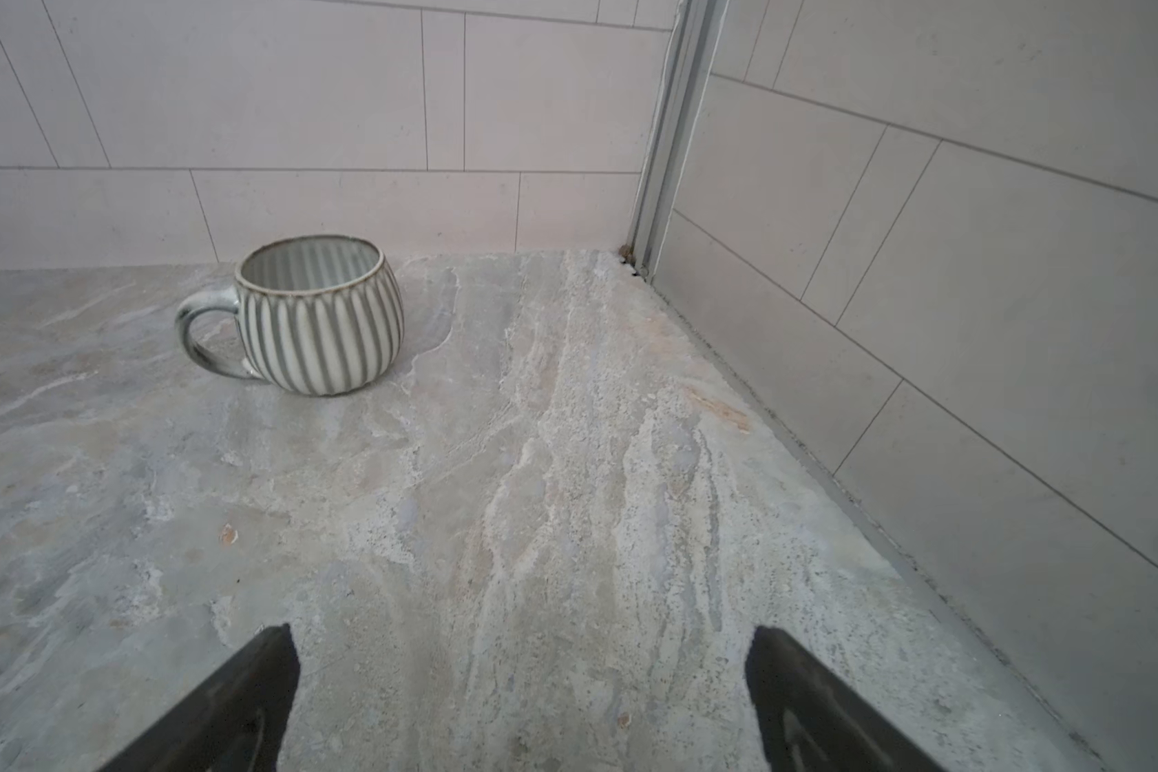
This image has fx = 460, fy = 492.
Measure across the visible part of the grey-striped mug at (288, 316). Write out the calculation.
Physical span ≈ 10.1 cm
Edges: (278, 241), (300, 393)
Span in pixels = sqrt((300 - 278)^2 + (393 - 241)^2) = 154 px
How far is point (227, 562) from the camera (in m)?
0.224
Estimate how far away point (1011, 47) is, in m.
0.244
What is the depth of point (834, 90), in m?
0.336
